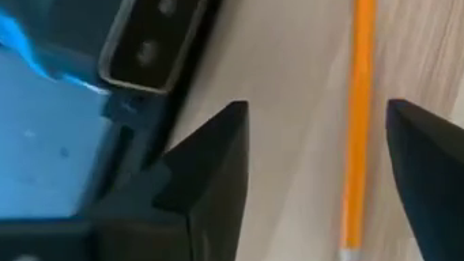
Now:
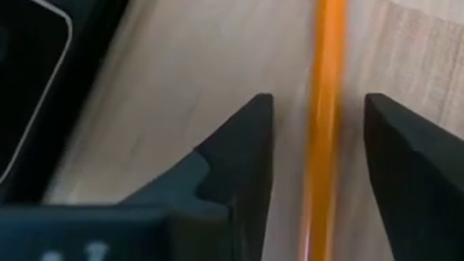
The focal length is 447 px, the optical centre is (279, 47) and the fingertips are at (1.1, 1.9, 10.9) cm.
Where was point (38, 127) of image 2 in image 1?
[183, 54]
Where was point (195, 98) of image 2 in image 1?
[279, 37]
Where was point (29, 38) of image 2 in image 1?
[184, 0]
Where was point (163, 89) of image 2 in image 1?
[258, 32]
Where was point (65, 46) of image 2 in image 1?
[198, 6]
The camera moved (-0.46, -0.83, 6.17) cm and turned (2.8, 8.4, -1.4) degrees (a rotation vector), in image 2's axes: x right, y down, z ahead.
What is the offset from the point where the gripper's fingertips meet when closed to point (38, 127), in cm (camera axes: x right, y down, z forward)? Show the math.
Same point in image 1: (183, 54)
Lens distortion: small
Corrected for the turn = (183, 54) rotated by (-2.8, -8.4, 1.4) degrees = (111, 73)
Parallax in x = 111 − 38 = 73 px
Pixels from centre = 111 − 279 = -168 px
Depth = (focal length × move right − pixels from centre × move ahead) / parallax = (447 × (-0.46) − (-168) × 6.17) / 73 = (-205.62 − (-1036.56)) / 73 = 830.94 / 73 = 11.4 cm
Right of the camera = (x − centre x) × depth / focal length = (38 − 279) × 11.4 / 447 = -6.1 cm
Down from the camera = (y − centre y) × depth / focal length = (127 − 47) × 11.4 / 447 = 2.0 cm
Offset = (right, down, depth) − fingertips = (-6.1, 2.0, 11.4) − (1.1, 1.9, 10.9) = (-7.2, 0.1, 0.5) cm
If I closed now, would that point be between the fingertips? no
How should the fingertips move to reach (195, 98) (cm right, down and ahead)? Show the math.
Same point in image 1: (279, 37)
Lens distortion: small
Corrected for the turn = (279, 37) rotated by (-2.8, -8.4, 1.4) degrees = (213, 58)
Parallax in y = 58 − 98 = -40 px
Pixels from centre = 58 − 47 = 11 px
Depth = (focal length × move down − pixels from centre × move ahead) / parallax = (447 × (-0.83) − 11 × 6.17) / (-40) = (-371.01 − 67.87) / (-40) = -438.88 / (-40) = 11.0 cm
Right of the camera = (x − centre x) × depth / focal length = (195 − 279) × 11.0 / 447 = -2.1 cm
Down from the camera = (y − centre y) × depth / focal length = (98 − 47) × 11.0 / 447 = 1.3 cm
Offset = (right, down, depth) − fingertips = (-2.1, 1.3, 11.0) − (1.1, 1.9, 10.9) = (-3.2, -0.6, 0.1) cm
If I closed now, would that point be between the fingertips? maybe
